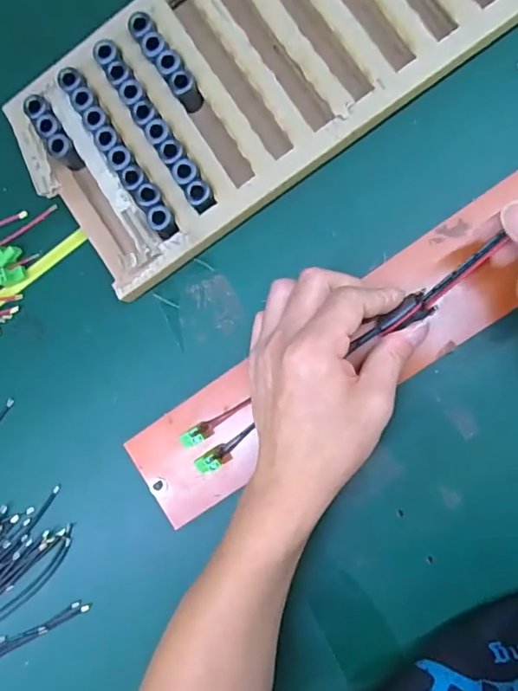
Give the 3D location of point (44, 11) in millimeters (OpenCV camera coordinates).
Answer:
(-184, -286, 447)

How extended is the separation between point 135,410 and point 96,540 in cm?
10.1

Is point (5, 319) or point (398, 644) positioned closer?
point (398, 644)

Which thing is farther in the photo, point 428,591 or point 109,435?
point 109,435

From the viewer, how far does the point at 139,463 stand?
1.224 feet

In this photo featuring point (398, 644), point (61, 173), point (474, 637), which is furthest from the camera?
point (61, 173)

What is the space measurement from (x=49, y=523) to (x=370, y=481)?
0.24 metres

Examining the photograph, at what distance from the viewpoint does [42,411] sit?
40.1 centimetres

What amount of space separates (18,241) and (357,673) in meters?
0.40

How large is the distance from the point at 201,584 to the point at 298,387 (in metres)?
0.14

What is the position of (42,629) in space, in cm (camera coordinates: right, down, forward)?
(-16.3, 21.3, 39.2)

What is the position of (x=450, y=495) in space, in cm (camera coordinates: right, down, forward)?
(12.8, 10.0, 34.9)

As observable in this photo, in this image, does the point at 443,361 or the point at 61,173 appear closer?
the point at 443,361

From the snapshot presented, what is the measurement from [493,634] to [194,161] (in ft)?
1.15

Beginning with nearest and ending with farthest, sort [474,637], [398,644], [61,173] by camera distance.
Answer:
[474,637], [398,644], [61,173]

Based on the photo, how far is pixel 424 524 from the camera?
0.35m

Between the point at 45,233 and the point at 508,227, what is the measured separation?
322mm

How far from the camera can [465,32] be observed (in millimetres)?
330

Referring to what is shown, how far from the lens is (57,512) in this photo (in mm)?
392

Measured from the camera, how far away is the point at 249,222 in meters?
0.37

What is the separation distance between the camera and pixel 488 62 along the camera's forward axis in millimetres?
348

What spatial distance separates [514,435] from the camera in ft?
1.13

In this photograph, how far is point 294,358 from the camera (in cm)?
28.5
